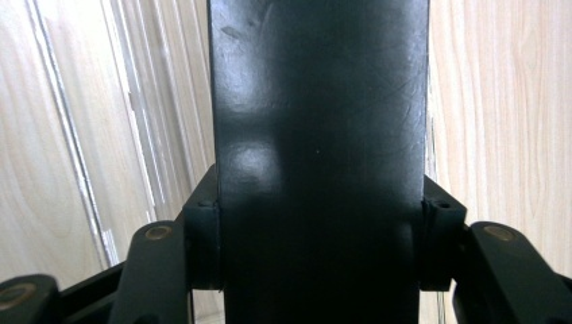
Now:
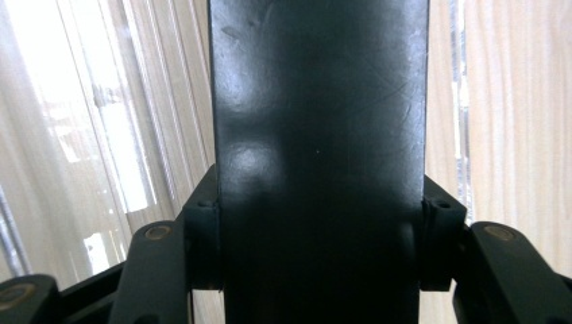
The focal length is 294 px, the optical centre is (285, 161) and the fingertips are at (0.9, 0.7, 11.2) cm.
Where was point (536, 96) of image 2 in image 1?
[503, 110]
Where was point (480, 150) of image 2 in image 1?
[456, 155]
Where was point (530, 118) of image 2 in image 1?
[498, 127]
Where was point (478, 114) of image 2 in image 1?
[453, 123]
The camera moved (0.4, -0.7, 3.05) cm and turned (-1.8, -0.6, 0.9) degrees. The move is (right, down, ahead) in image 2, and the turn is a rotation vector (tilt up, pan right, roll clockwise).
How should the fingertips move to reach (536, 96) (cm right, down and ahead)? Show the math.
Same point in image 1: (503, 110)
Lens distortion: small
Corrected for the turn = (503, 110) rotated by (1.8, 0.6, -0.9) degrees = (508, 96)
Shift in x = 508 − 536 = -28 px
Pixels from centre = 508 − 285 = 223 px
Depth = (focal length × move right − pixels from centre × move ahead) / shift = (294 × 0.4 − 223 × 3.05) / (-28) = (117.6 − 680.15) / (-28) = -562.55 / (-28) = 20.1 cm
Right of the camera ≈ 17.3 cm
Down from the camera ≈ -4.5 cm
Offset = (right, down, depth) − fingertips = (17.3, -4.5, 20.1) − (0.9, 0.7, 11.2) = (16.4, -5.2, 8.9) cm
Between the fingers? no
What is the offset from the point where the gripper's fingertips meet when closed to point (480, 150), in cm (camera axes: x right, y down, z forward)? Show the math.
Same point in image 1: (456, 155)
Lens distortion: small
Corrected for the turn = (456, 155) rotated by (1.8, 0.6, -0.9) degrees = (460, 143)
Shift in x = 460 − 480 = -20 px
Pixels from centre = 460 − 285 = 175 px
Depth = (focal length × move right − pixels from centre × move ahead) / shift = (294 × 0.4 − 175 × 3.05) / (-20) = (117.6 − 533.75) / (-20) = -416.15 / (-20) = 20.8 cm
Right of the camera ≈ 14.0 cm
Down from the camera ≈ -0.8 cm
Offset = (right, down, depth) − fingertips = (14.0, -0.8, 20.8) − (0.9, 0.7, 11.2) = (13.1, -1.5, 9.6) cm
Between the fingers? no
